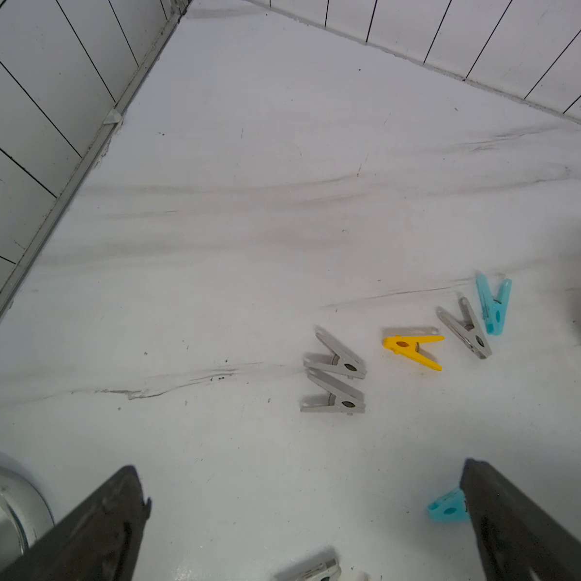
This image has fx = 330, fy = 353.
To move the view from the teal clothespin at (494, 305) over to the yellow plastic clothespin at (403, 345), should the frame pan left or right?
left
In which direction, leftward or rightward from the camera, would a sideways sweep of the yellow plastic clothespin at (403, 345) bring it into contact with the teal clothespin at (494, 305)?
rightward
